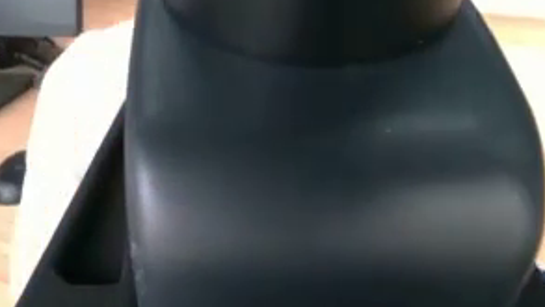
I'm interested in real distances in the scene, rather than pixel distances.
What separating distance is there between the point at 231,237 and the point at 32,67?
90.4cm

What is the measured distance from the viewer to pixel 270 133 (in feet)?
0.18

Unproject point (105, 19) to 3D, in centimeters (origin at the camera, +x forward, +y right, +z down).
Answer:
(80.6, -22.6, -18.1)

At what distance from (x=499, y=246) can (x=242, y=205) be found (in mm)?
23

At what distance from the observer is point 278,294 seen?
5.7cm

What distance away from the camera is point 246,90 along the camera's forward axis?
5.8cm

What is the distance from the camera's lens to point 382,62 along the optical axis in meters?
0.06

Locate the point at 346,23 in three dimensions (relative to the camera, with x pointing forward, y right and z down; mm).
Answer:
(57, 7, -12)

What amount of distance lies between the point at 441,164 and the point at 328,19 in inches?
0.65

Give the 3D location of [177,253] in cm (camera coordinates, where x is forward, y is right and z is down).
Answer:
(5.4, -0.8, 0.9)

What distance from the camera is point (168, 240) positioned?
5.4 cm

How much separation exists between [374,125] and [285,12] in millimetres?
13

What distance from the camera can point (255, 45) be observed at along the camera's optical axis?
5.9 centimetres

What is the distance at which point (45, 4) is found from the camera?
69.3 centimetres

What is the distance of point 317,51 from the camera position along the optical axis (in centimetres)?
5.9

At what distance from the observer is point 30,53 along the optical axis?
886mm
